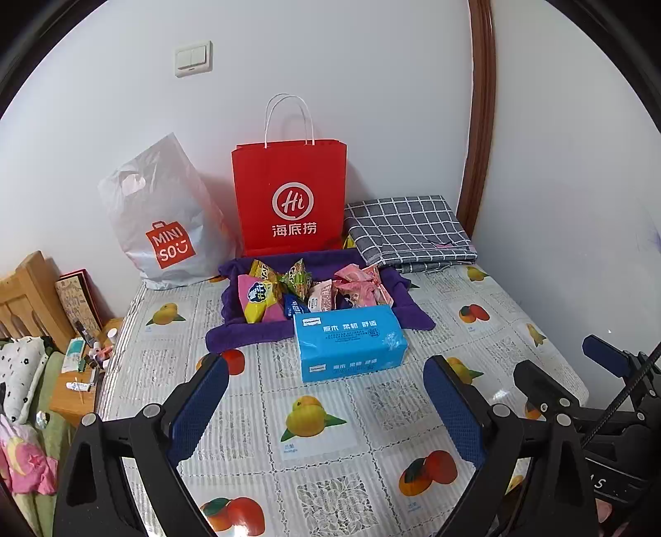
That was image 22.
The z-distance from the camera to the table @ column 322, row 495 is 22.1 cm.
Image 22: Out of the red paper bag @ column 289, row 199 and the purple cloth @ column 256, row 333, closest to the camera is the purple cloth.
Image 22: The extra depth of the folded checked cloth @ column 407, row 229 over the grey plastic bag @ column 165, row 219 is 22.6 cm.
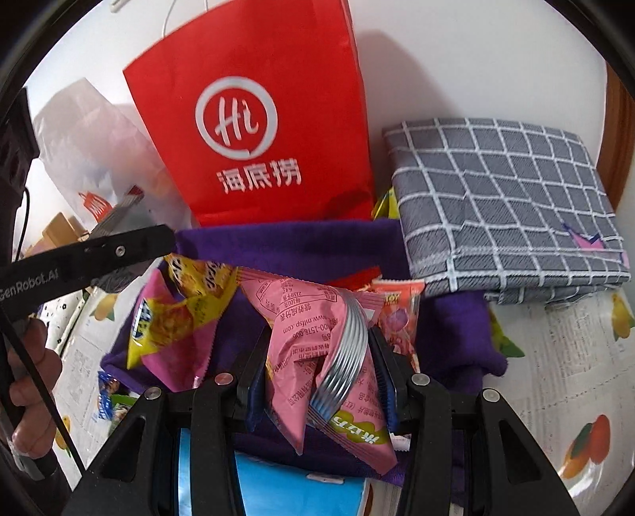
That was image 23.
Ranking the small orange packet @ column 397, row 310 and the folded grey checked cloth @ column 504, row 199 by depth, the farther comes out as the folded grey checked cloth.
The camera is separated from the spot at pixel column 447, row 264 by 16.3 cm.
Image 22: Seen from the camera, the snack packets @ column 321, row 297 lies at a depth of 44.5 cm.
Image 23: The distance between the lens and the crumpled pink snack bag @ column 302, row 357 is 7.9 cm.
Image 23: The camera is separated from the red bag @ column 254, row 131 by 18.7 cm.
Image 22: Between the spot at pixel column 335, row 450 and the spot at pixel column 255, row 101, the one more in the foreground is the spot at pixel column 335, row 450.
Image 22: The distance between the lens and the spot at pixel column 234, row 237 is 55.1 cm.
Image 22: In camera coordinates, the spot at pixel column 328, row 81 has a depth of 45.9 cm.
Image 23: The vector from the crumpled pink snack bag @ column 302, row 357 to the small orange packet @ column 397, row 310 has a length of 9.8 cm.
